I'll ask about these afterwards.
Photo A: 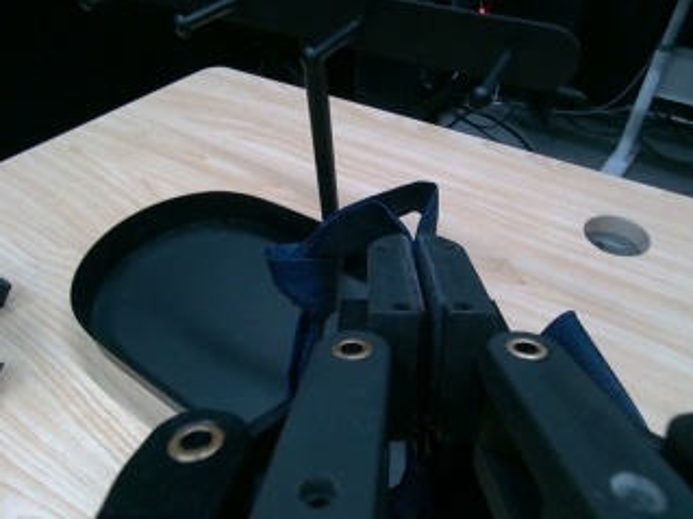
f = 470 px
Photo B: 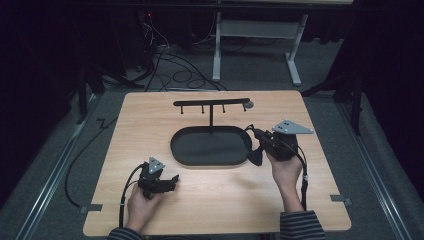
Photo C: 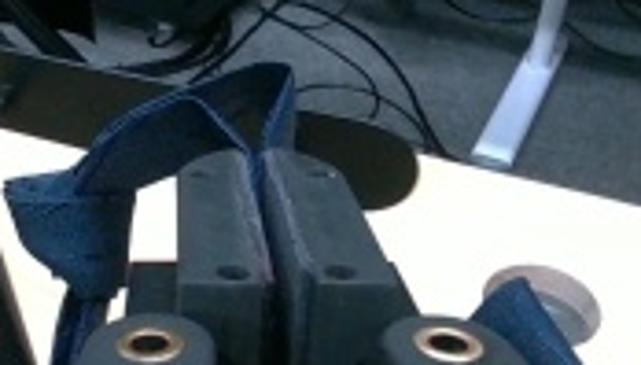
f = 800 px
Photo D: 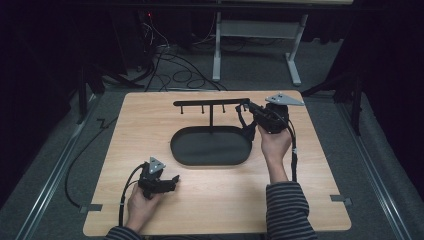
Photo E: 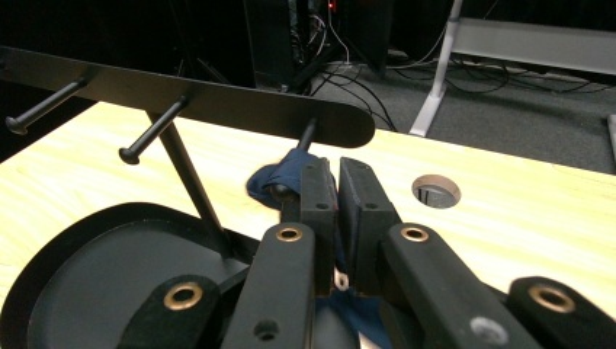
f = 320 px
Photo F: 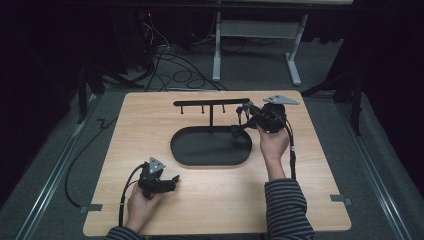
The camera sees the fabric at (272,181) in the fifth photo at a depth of 96 mm.
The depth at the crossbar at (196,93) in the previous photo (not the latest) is 145 mm.
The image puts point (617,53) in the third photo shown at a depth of 1747 mm.
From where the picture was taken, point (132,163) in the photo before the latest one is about 129 mm away.
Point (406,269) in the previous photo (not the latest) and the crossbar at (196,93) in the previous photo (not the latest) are 123 mm apart.
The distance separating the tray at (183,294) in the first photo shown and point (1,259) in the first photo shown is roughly 164 mm.
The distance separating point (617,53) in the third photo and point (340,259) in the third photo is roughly 1784 mm.
